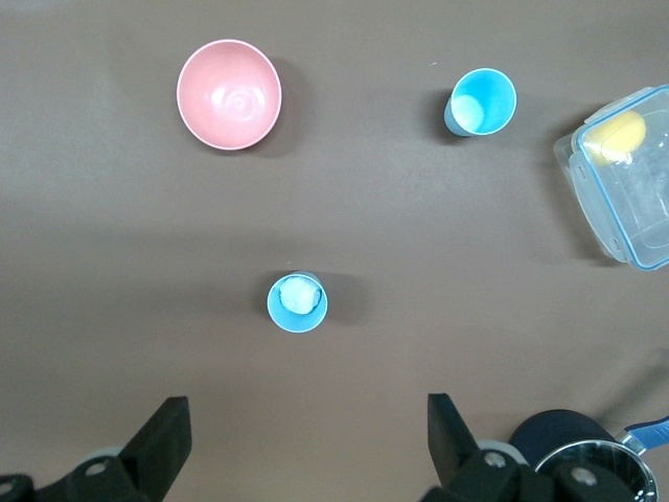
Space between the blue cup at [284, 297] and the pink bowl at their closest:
18 centimetres
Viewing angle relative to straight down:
8 deg
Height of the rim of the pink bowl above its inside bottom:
3 centimetres
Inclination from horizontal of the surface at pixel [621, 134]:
10 deg
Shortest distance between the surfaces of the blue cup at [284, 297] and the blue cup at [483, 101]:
26 centimetres
